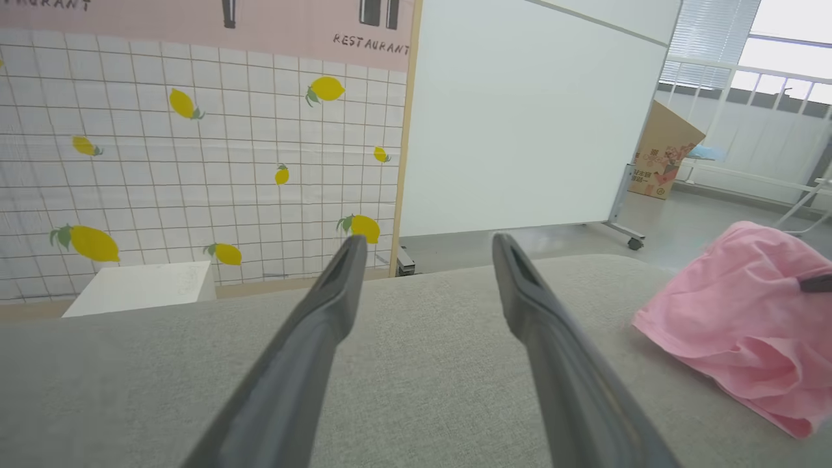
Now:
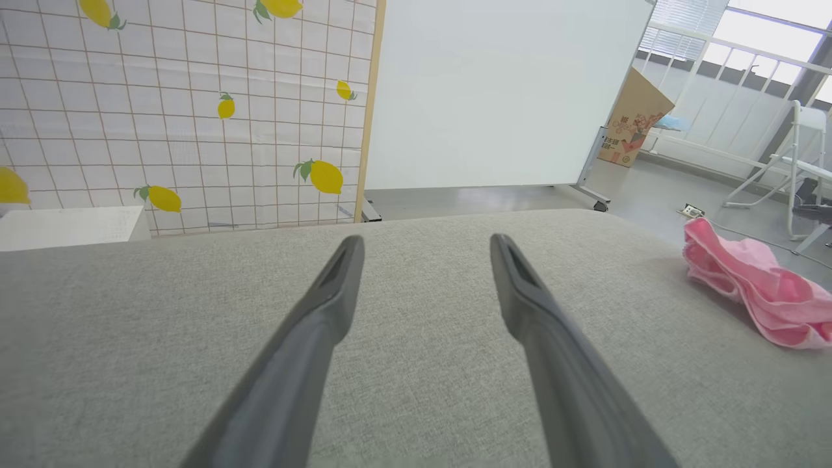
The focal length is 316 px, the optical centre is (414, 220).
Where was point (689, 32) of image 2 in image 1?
[712, 62]
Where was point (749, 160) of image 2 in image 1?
[796, 184]
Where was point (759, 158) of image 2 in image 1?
[806, 182]
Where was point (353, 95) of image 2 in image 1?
[388, 157]
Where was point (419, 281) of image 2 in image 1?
[449, 331]
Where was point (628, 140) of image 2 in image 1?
[661, 172]
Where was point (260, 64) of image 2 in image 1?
[310, 139]
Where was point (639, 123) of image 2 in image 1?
[671, 155]
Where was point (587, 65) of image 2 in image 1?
[605, 109]
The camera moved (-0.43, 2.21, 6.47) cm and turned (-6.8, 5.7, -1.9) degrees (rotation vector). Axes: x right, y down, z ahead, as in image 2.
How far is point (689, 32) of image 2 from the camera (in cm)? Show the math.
Same point in image 1: (712, 62)
Lens distortion: too large to triangulate
Depth by eye: about 245.8 cm
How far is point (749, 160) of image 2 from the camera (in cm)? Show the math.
Same point in image 1: (796, 184)
Lens distortion: too large to triangulate
Depth by eye: about 238.1 cm
